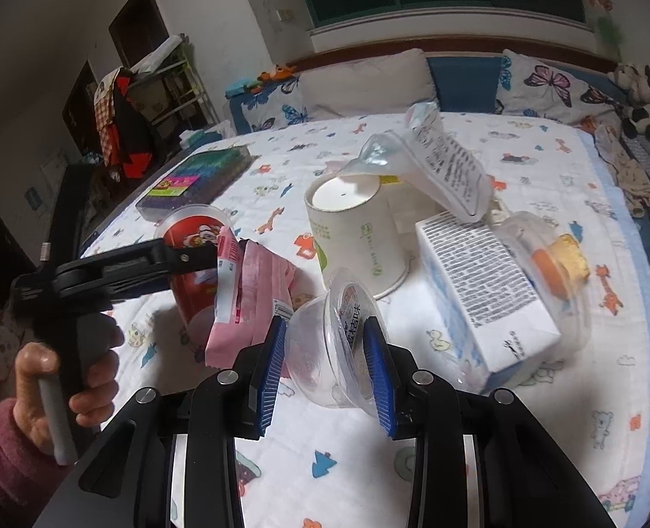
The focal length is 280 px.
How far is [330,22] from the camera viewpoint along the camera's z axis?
1.502 m

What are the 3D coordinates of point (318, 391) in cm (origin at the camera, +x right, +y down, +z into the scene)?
(-0.3, 5.6, 11.3)

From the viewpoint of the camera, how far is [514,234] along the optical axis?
130 mm

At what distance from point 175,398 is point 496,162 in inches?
15.47

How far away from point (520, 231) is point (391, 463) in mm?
151

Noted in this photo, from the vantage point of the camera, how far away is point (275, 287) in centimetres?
19.5

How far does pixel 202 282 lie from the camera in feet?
0.647

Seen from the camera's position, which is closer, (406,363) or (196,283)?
(406,363)

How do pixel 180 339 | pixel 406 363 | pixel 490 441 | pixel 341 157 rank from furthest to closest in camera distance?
pixel 341 157 → pixel 180 339 → pixel 406 363 → pixel 490 441

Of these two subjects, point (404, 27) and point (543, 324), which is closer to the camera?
point (543, 324)

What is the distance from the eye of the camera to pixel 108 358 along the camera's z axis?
13.2 cm

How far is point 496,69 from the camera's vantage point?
0.753 metres

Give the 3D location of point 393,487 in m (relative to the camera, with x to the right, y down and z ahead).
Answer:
(0.039, 0.128, 0.117)

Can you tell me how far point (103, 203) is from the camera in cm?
239.2

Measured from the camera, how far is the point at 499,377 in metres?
0.102

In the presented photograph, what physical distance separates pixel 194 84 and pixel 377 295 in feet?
7.080

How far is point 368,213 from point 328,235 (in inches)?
1.16
